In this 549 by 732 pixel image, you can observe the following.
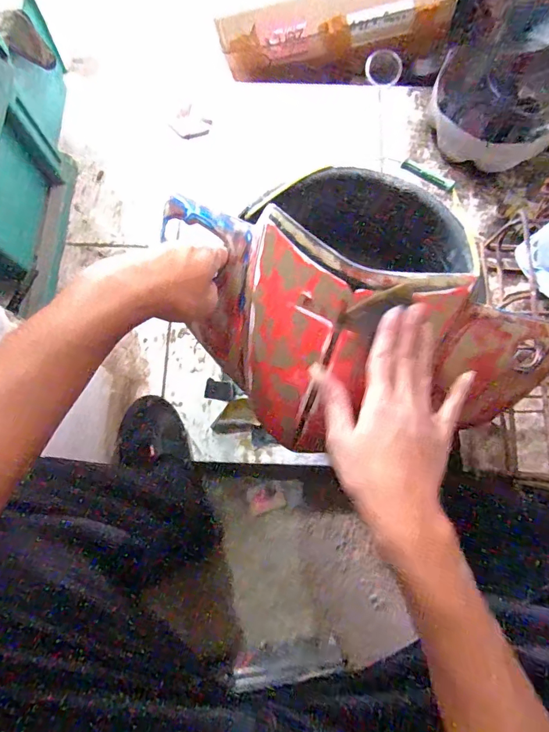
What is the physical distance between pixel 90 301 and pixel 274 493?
1.824 feet

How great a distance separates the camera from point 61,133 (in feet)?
2.932

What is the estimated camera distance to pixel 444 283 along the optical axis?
1.193 ft

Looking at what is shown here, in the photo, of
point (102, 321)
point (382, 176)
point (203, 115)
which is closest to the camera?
point (102, 321)

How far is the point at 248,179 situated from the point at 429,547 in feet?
2.618

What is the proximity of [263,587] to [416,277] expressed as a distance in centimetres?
59.9

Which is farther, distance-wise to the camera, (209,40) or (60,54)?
(209,40)

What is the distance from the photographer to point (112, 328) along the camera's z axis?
287 millimetres

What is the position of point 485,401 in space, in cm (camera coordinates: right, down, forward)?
(20.5, 3.4, 41.1)

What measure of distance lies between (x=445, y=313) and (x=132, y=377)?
1.896 ft

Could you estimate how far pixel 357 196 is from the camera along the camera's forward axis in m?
0.564

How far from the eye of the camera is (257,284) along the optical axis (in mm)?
397

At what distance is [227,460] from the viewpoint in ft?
2.414

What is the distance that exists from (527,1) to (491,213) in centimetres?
41.1

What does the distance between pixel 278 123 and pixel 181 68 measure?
0.872 feet

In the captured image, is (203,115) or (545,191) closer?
(545,191)

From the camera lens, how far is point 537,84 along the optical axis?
32.58 inches

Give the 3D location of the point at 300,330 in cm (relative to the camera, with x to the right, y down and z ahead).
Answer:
(2.4, -3.3, 38.9)

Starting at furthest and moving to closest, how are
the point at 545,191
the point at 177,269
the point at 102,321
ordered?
the point at 545,191, the point at 177,269, the point at 102,321

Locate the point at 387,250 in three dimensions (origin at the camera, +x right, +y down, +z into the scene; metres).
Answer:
(0.152, -0.155, 0.570)

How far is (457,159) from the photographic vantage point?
848mm

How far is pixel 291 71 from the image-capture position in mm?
915

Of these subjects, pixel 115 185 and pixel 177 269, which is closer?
pixel 177 269
